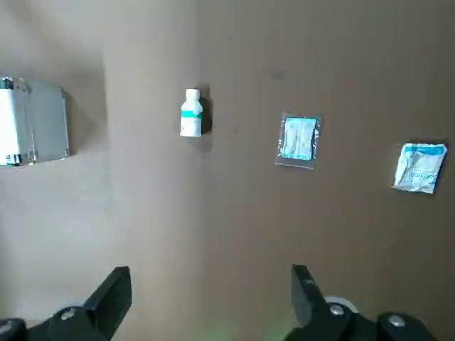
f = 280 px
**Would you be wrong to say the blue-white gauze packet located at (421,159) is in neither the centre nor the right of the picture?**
yes

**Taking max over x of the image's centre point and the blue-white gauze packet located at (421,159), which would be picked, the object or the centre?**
the object

